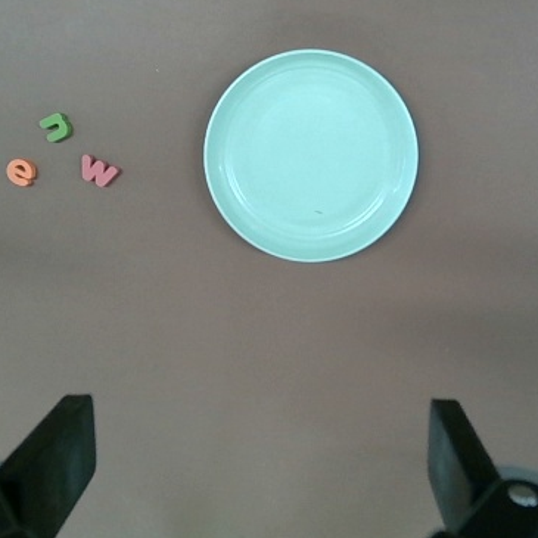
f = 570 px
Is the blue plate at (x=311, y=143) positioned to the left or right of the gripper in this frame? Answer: Right for the blue plate at (x=311, y=143).
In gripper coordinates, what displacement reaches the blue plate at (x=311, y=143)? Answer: Shift 2.2 cm to the right, 7.3 cm up and 39.5 cm forward.
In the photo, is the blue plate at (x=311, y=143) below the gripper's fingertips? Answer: No.
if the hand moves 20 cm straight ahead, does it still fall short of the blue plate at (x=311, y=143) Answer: Yes.
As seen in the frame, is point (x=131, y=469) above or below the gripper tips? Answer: In the frame, point (x=131, y=469) is below the gripper tips.
